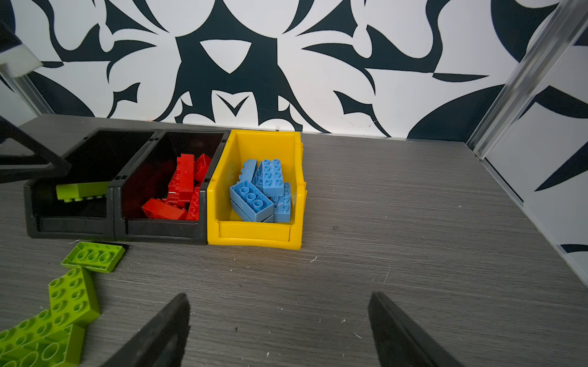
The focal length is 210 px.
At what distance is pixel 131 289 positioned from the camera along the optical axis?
0.252 m

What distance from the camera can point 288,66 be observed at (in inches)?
17.65

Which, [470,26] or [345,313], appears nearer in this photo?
[345,313]

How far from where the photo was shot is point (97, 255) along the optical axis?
0.877 feet

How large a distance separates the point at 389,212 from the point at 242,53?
420mm

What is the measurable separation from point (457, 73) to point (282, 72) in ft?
1.144

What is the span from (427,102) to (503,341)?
40.1cm

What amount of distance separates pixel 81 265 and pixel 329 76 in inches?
20.12

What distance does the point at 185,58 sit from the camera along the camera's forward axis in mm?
475

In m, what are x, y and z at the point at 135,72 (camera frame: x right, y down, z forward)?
(-0.363, -0.265, 0.514)

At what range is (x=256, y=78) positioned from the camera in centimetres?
47.4

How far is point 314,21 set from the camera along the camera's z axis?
15.47 inches

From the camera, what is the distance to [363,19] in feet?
1.239

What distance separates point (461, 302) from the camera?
24.0 cm

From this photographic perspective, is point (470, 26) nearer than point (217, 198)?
No

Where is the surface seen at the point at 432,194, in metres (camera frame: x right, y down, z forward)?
(0.269, 0.015, 0.366)

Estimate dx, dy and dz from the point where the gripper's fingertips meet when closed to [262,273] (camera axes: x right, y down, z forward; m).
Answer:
(-0.024, 0.056, 0.171)

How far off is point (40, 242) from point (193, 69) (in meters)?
0.408

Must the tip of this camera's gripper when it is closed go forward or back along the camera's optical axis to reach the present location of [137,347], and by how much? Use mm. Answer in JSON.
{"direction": "back", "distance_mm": 31}

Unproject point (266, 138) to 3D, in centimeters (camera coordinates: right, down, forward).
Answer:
(-2.7, -7.4, 35.2)

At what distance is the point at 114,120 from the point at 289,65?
500 mm

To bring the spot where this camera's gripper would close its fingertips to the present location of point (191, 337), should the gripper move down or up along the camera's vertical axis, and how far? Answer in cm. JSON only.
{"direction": "down", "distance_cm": 10.1}

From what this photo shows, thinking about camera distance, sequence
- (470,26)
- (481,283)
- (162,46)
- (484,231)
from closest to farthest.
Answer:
(481,283), (484,231), (470,26), (162,46)

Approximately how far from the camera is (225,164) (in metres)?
0.293

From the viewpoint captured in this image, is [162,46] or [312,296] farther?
[162,46]

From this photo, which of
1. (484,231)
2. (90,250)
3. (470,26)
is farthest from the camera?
(470,26)

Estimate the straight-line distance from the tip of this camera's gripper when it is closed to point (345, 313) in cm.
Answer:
17.9
